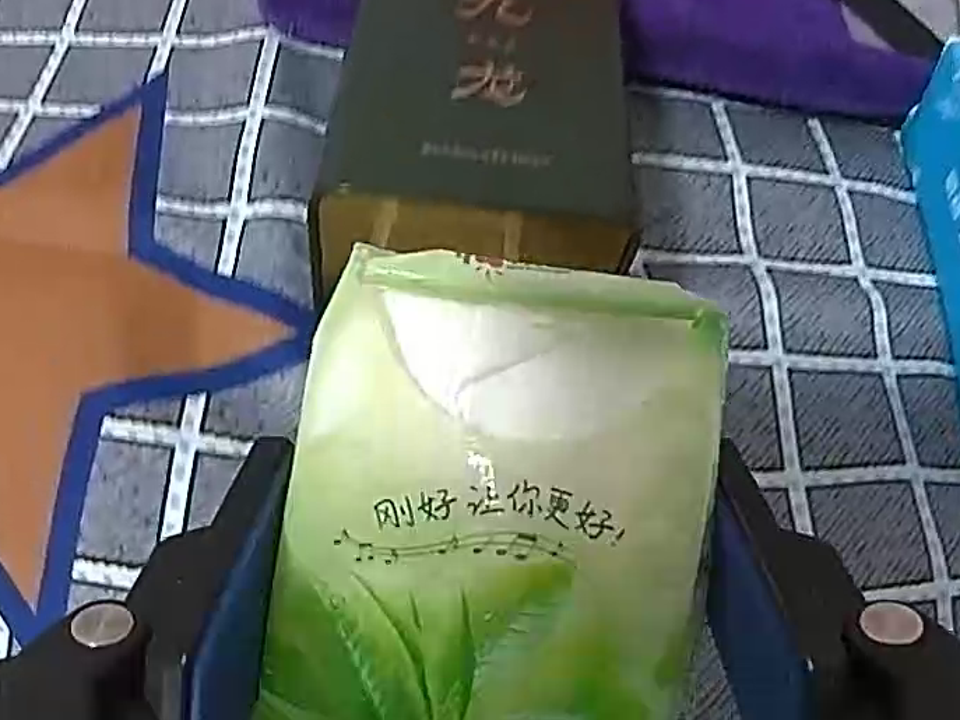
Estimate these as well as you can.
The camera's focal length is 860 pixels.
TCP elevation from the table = 9 cm
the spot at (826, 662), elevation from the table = 14 cm
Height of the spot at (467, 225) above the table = 5 cm
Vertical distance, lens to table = 21 cm
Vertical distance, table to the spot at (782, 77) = 2 cm
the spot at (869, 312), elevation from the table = 0 cm
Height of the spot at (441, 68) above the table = 6 cm
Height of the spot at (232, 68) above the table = 0 cm
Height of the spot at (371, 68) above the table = 6 cm
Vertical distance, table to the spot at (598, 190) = 6 cm
